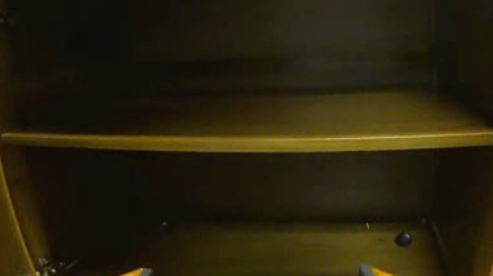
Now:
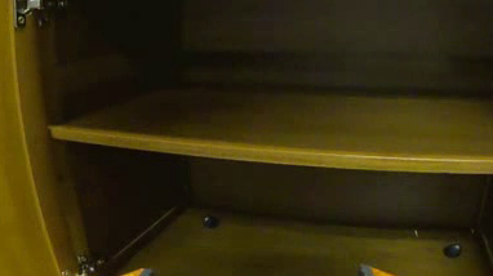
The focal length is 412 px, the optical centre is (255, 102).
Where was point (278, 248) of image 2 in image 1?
[234, 246]
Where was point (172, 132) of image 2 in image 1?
[116, 131]
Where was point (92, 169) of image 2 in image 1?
[46, 174]
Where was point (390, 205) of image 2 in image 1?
[340, 200]
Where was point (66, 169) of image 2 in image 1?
[23, 173]
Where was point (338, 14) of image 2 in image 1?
[275, 19]
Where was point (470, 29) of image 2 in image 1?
[402, 25]
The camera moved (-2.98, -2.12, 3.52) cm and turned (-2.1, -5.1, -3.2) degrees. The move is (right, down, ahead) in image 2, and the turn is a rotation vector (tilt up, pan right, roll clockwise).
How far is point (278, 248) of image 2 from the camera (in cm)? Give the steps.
Match in image 1: (234, 246)
Lens distortion: too large to triangulate
Estimated depth ≈ 66.1 cm
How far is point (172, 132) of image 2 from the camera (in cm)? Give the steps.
Match in image 1: (116, 131)
Lens distortion: too large to triangulate
Estimated depth ≈ 40.4 cm
